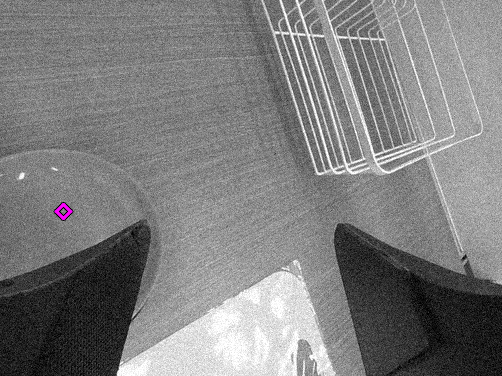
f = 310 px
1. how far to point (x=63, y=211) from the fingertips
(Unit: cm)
17.2
